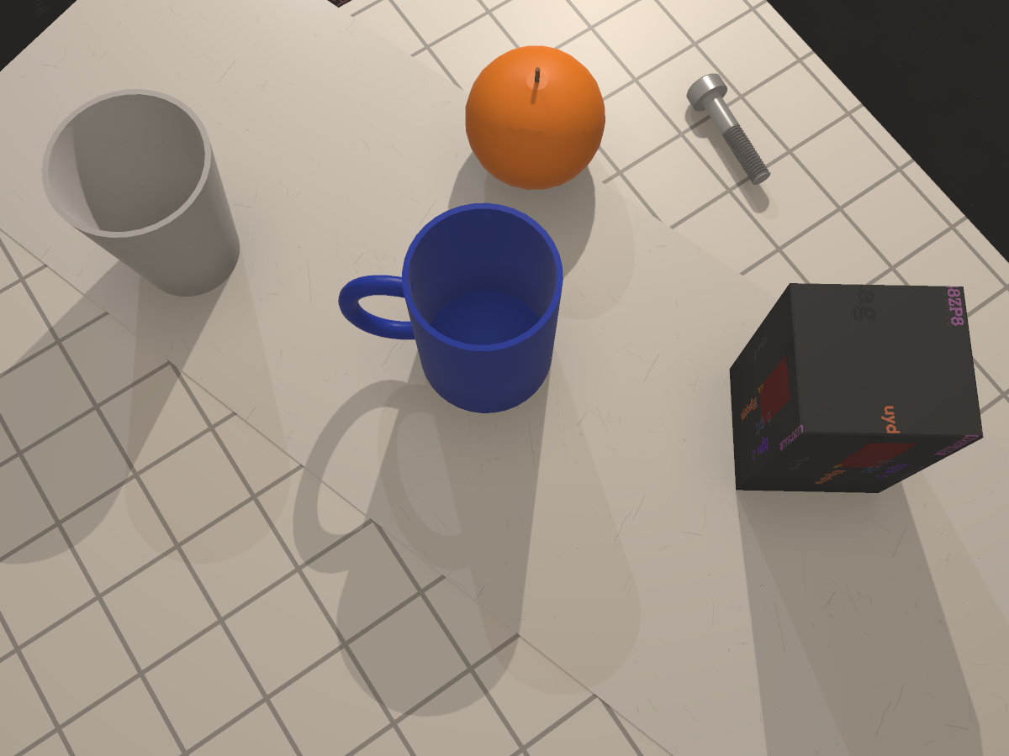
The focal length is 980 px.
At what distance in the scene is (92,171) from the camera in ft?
1.665

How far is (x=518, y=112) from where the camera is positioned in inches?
20.43

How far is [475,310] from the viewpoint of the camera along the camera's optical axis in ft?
1.819

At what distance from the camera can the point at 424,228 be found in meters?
0.460

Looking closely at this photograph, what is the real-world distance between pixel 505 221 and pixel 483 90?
0.100 meters

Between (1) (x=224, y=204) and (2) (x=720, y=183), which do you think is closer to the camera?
(1) (x=224, y=204)

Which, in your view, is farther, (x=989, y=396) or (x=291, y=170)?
(x=291, y=170)

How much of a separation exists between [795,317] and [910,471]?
0.112 meters

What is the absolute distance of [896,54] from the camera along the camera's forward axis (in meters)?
0.746

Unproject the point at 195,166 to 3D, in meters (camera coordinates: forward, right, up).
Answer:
(0.531, -0.168, 0.115)

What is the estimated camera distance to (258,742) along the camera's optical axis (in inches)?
19.24

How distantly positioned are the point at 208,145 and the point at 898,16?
1.719ft

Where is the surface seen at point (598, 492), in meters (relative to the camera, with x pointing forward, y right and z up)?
(0.527, 0.051, -0.062)

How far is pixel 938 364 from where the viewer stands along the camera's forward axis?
42.0 cm

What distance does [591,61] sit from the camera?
611 mm

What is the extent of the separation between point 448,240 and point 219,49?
0.788ft

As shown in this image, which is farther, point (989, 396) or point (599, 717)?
point (989, 396)
